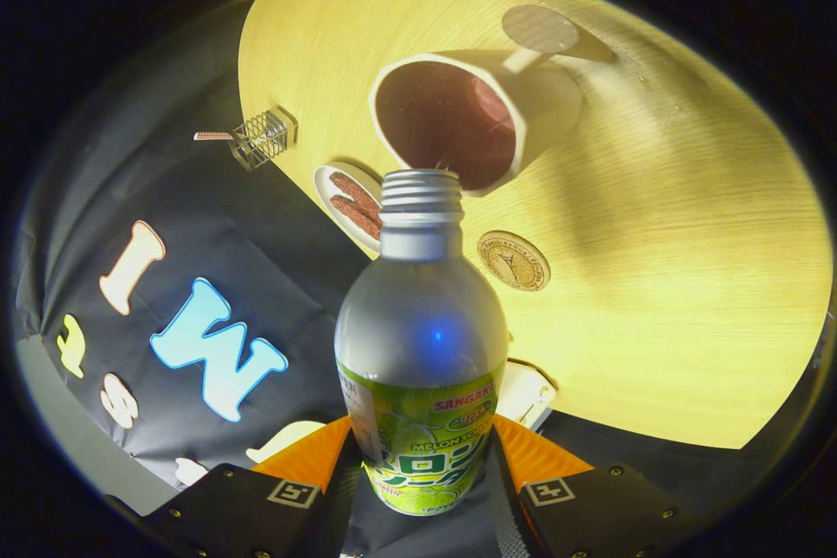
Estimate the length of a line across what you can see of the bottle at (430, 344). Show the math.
Actual size: about 5.9 cm
Edges: (336, 325), (506, 360)
Apparent size = sqrt((506 - 336)^2 + (360 - 325)^2) = 174 px
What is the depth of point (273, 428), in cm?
62.0
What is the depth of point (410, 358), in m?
0.080
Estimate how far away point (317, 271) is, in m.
0.663
